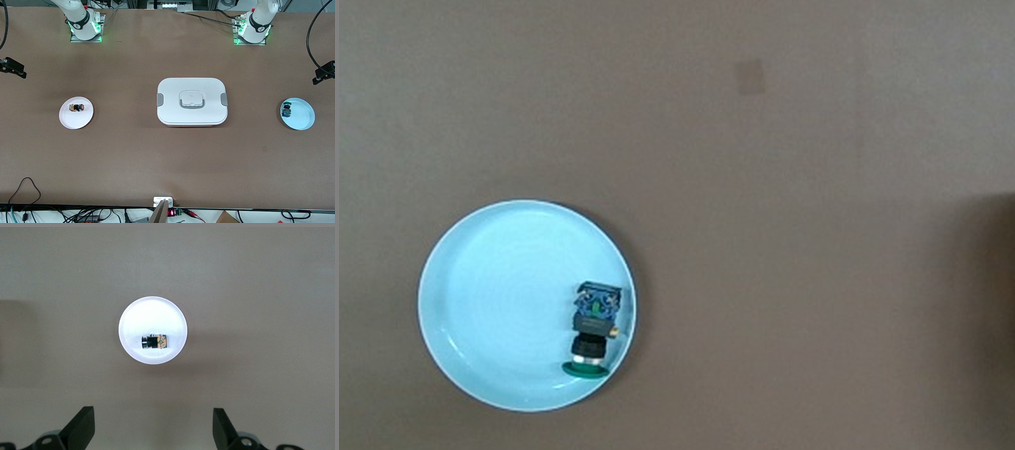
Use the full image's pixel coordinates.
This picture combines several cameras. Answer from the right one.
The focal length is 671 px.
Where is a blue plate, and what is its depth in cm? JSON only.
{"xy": [483, 328], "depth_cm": 58.6}
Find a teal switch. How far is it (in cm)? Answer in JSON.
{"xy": [593, 323], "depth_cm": 56.2}
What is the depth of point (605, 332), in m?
0.56
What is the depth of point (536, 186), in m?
0.58
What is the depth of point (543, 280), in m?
0.59
